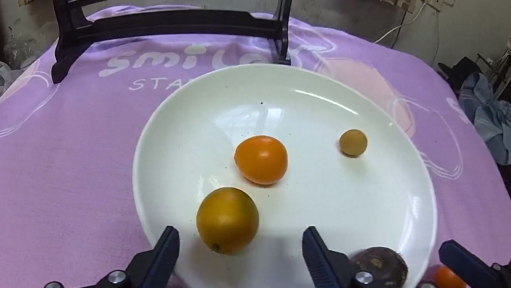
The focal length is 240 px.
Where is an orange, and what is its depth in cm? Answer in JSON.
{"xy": [261, 158], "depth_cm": 16.6}
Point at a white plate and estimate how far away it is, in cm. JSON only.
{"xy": [378, 197], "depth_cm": 18.7}
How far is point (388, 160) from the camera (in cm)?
20.8
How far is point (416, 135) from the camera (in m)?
0.24
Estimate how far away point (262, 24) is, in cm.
28.6
